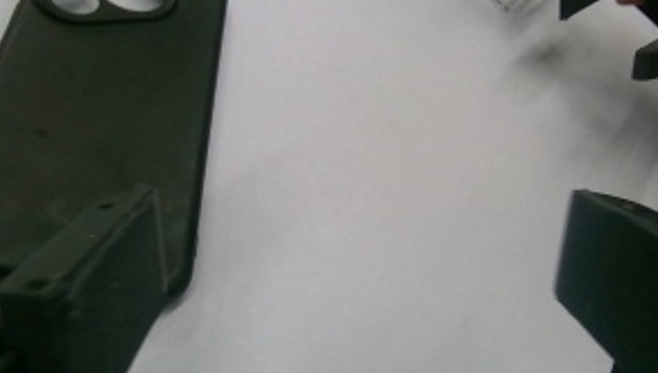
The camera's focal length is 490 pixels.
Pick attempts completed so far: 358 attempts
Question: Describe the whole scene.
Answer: A dark phone case with camera cutouts lies on a plain white surface at the left. The dark jaws of a gripper reach in from the lower left and the right, spread apart. Part of another dark object is cut off at the upper right corner.

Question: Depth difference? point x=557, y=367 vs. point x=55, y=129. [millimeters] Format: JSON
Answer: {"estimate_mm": 63}

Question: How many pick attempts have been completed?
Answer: 358 attempts

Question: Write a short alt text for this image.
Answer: Open gripper jaws over a white surface with a dark phone case.

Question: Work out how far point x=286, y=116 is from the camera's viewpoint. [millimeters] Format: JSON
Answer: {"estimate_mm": 226}

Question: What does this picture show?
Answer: It shows a dark phone case on a white surface, seen between and beside the open jaws of a gripper.

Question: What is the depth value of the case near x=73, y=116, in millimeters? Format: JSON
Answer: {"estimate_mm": 165}

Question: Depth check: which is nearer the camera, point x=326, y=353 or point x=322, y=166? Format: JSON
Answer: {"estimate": "point x=326, y=353"}

